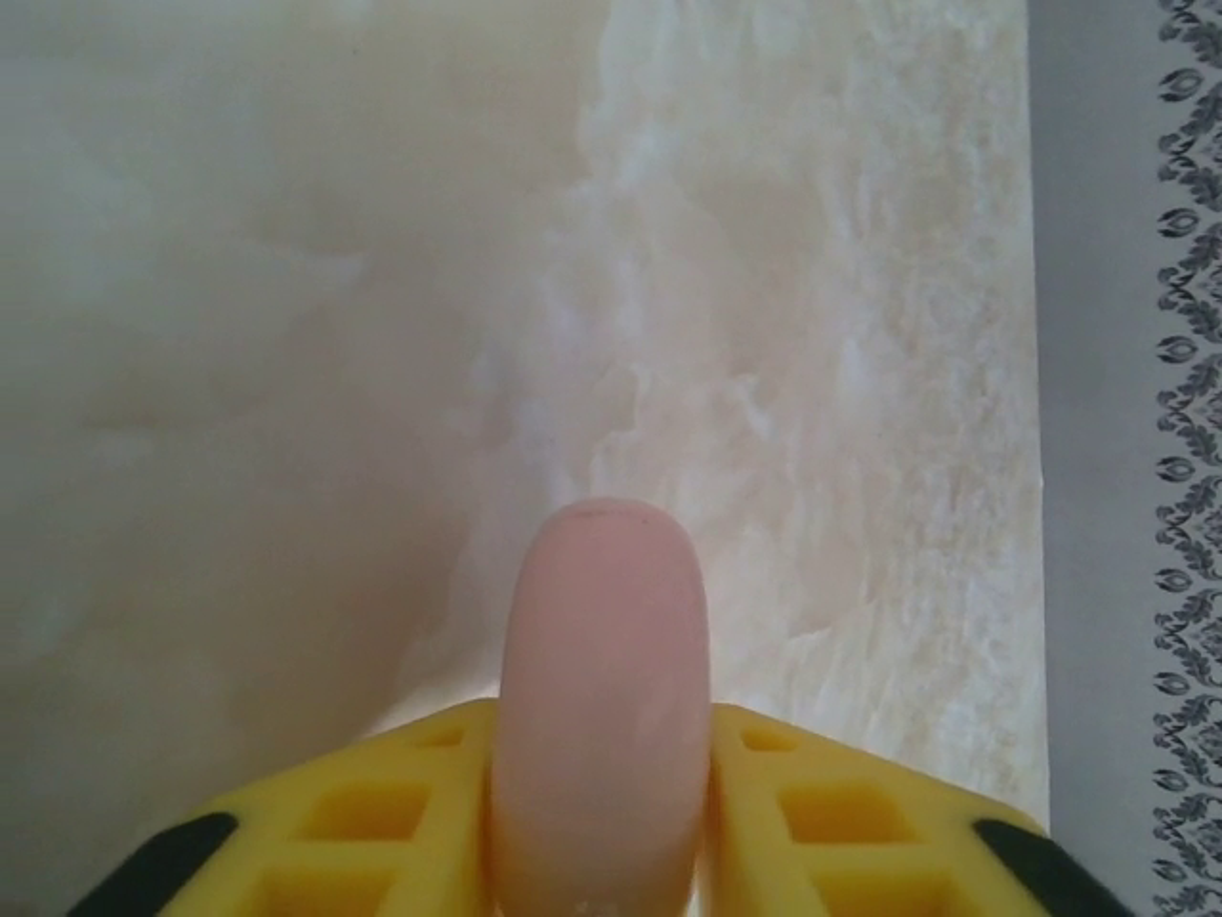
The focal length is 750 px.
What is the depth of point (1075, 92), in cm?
35.5
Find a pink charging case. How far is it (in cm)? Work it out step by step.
Position in the image: (600, 650)
Edges: (499, 704), (710, 714)
Span in the image = √((710 - 499)² + (714 - 704)²) = 211 px
Physical span ≈ 2.1 cm
Distance from the camera = focal length · physical span / span in the image = 750 · 2.1 / 211 = 7.5 cm
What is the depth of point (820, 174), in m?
0.183
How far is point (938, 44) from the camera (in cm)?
23.5
